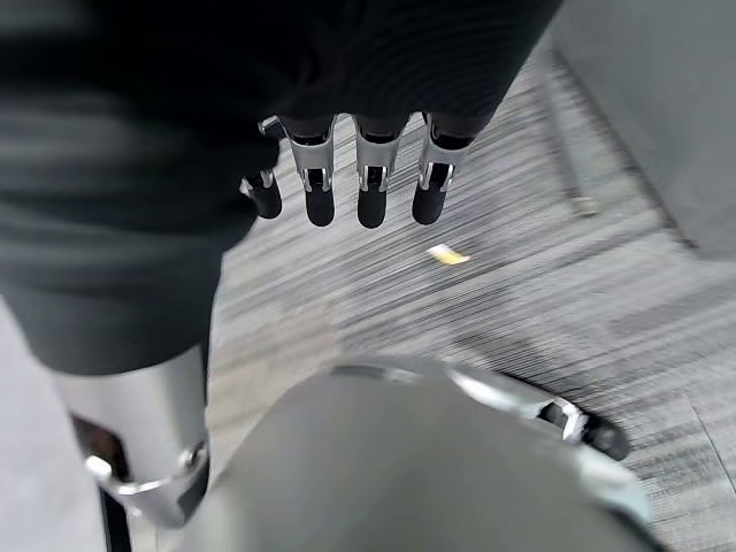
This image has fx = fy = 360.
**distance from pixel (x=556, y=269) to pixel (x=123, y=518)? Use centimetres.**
97.5 cm

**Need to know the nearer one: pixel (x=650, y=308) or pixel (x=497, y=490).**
pixel (x=497, y=490)

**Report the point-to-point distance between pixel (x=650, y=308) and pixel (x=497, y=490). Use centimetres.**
55.4 cm

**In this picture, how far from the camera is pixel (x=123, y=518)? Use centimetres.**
75.4 cm

